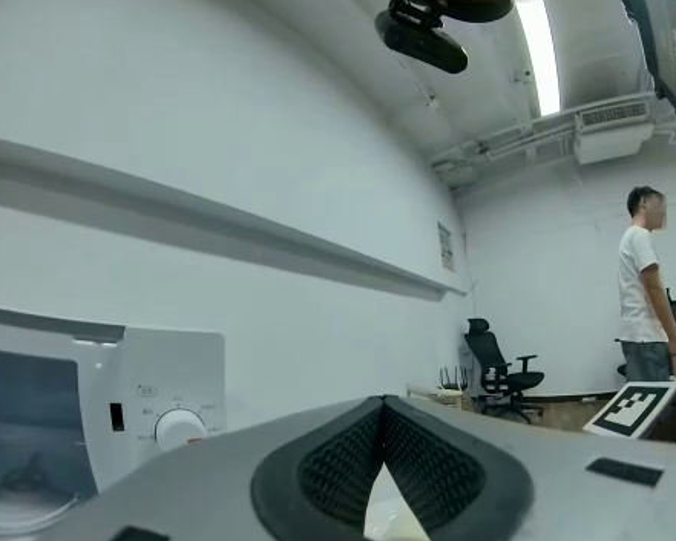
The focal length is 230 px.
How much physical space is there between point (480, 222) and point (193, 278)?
3.054 metres

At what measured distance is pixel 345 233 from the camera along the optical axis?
1.217m

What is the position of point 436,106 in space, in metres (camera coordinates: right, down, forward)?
(0.768, -1.400, 1.615)

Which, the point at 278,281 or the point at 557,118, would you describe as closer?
the point at 278,281

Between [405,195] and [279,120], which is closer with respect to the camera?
[279,120]

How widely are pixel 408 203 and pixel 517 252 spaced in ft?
5.310

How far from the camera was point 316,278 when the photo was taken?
1.207 metres

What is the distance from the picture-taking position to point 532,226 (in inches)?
84.29

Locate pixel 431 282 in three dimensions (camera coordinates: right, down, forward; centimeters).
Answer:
(84.1, 10.6, 196.9)

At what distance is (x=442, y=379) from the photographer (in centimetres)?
195.7

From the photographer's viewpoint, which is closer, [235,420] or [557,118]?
[235,420]

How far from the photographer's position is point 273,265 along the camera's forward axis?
1050 mm

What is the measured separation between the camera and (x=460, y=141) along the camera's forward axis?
2226mm

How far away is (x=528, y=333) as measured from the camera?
201.3 cm

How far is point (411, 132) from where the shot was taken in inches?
82.24

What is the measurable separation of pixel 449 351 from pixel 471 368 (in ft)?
1.482

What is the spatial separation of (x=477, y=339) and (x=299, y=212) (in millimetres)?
2132
